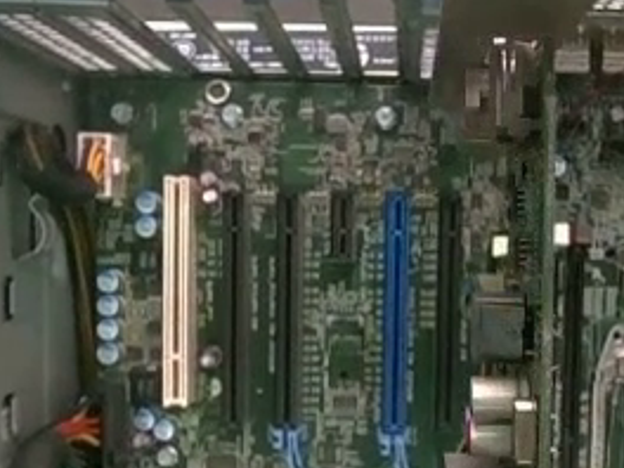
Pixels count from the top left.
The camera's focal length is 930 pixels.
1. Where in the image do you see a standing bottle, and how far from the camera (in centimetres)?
Not in view.
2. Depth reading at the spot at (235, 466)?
36.2cm.
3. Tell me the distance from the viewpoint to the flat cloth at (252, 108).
No flat cloth visible.
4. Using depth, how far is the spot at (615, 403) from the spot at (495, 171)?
10.2cm.
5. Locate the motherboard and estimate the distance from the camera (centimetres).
(325, 343), 36.0cm
